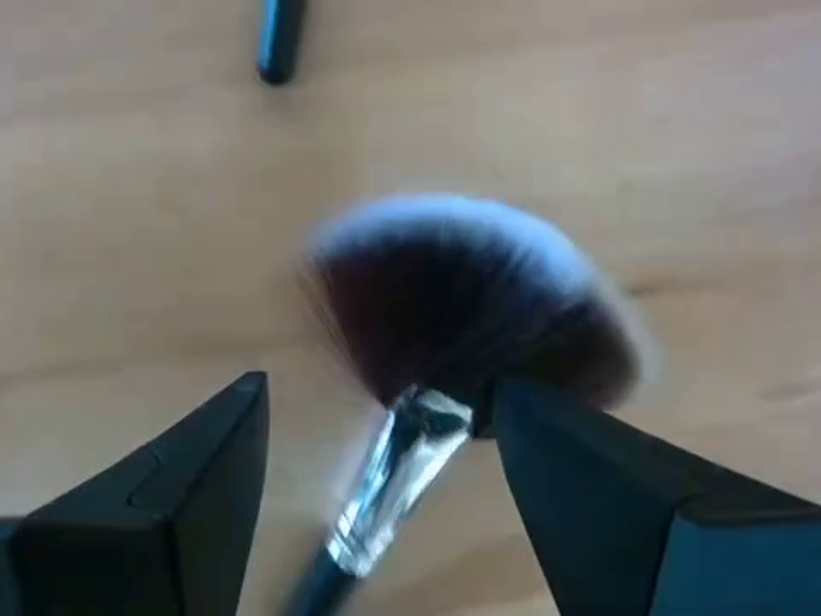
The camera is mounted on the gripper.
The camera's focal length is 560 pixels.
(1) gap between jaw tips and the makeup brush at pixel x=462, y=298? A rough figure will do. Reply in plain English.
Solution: Straight-line range from the fingertips to the makeup brush at pixel x=462, y=298: 27mm.
